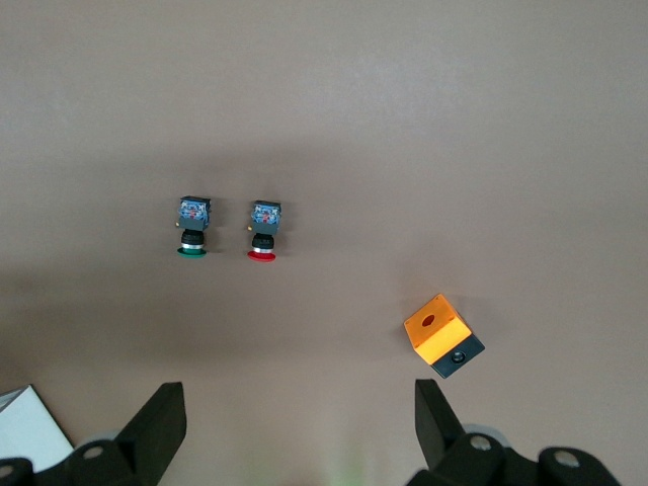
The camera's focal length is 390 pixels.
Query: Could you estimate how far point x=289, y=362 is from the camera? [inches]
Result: Maybe 24.1 in.
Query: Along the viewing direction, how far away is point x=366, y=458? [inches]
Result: About 26.6 in from the camera.
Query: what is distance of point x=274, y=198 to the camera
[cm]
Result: Point x=274, y=198 sits about 53.2 cm away.
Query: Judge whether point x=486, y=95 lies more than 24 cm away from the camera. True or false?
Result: True.
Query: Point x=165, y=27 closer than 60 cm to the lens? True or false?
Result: True.
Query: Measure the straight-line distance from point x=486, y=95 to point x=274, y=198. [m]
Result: Best guess: 0.303 m.
